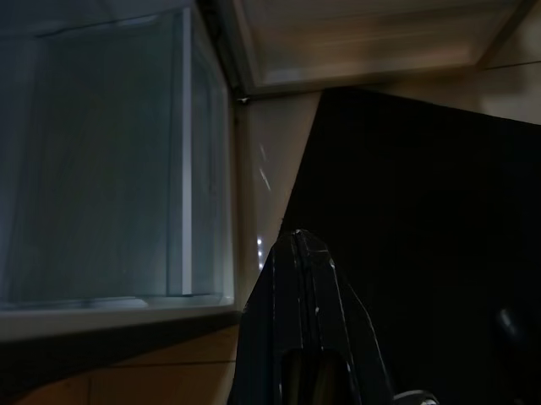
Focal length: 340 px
Q1. Report the point-to-point distance between the spot at <249, 110> and the spot at <187, 230>. Use cm. Answer in JSON.
A1. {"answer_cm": 47.1}

Q2. What depth does the camera see the spot at <36, 176> at in cm? Answer in JSON.
A2. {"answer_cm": 52.3}

Q3. What distance separates the spot at <208, 159> from the camera in cm? Answer in JSON.
A3. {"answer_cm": 63.6}

Q4. Which is at a greater distance from the camera, the spot at <249, 110> or the spot at <235, 228>? Answer in JSON.
A4. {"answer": "spot at <249, 110>"}

Q5. Depth estimate for the spot at <236, 210>, please. Use cm. Answer in JSON.
A5. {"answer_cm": 72.2}

Q6. The spot at <187, 230> or the spot at <446, 90>, farther from camera? Answer in JSON.
A6. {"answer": "spot at <446, 90>"}

